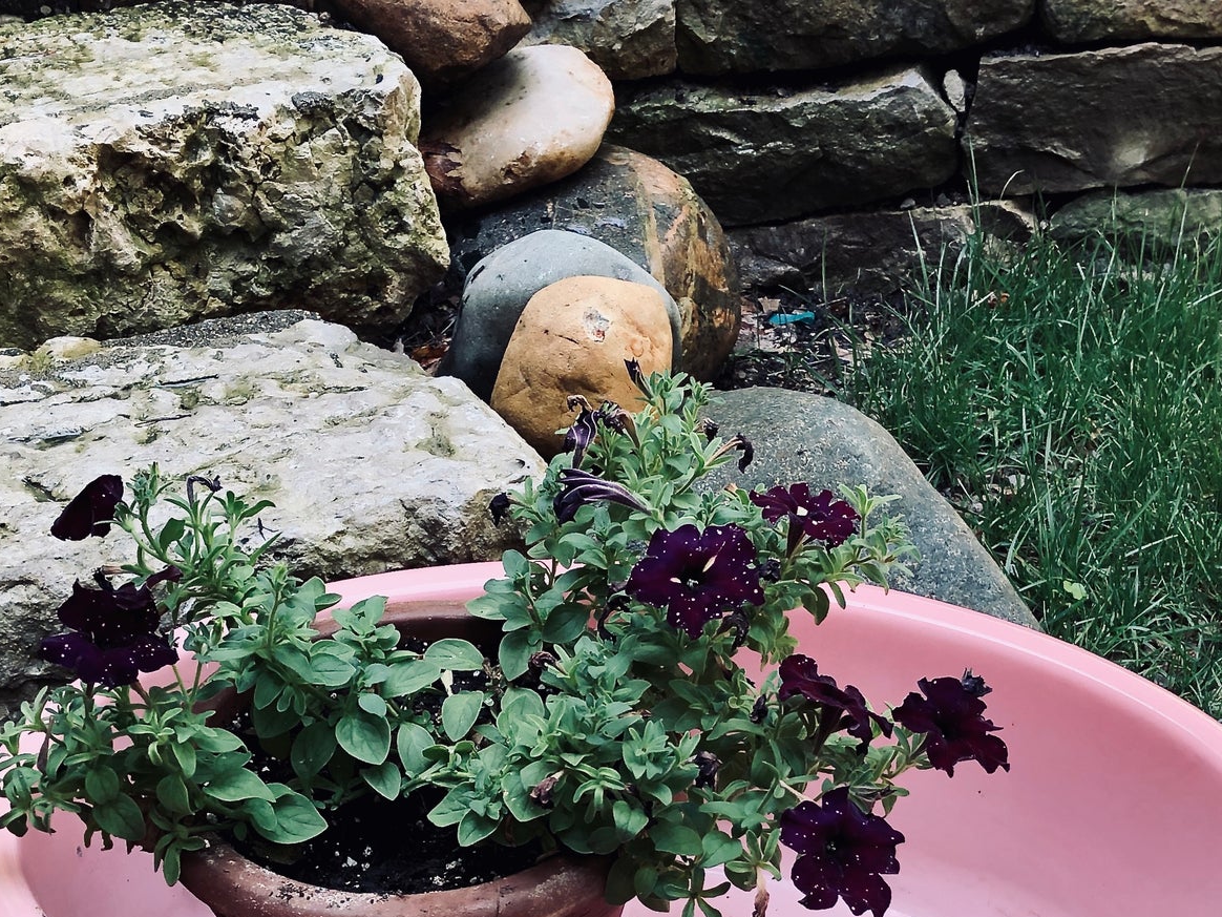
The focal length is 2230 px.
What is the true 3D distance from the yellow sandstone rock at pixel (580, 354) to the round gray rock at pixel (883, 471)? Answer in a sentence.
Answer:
The Euclidean distance from the yellow sandstone rock at pixel (580, 354) to the round gray rock at pixel (883, 471) measures 0.22 m.
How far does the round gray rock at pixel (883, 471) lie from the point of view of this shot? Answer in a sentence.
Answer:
The z-distance from the camera to the round gray rock at pixel (883, 471) is 1.49 m.
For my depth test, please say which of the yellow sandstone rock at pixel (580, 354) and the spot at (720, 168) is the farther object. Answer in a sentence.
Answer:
Seen from the camera, of the yellow sandstone rock at pixel (580, 354) and the spot at (720, 168) the further one is the spot at (720, 168).
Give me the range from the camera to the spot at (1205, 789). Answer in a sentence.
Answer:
From where the picture was taken, the spot at (1205, 789) is about 1.09 m away.
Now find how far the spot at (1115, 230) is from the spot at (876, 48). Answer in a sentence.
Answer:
From the spot at (876, 48) to the spot at (1115, 230) it is 0.26 m.
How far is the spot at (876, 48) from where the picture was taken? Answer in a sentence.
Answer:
The range from the camera to the spot at (876, 48) is 1.91 m.
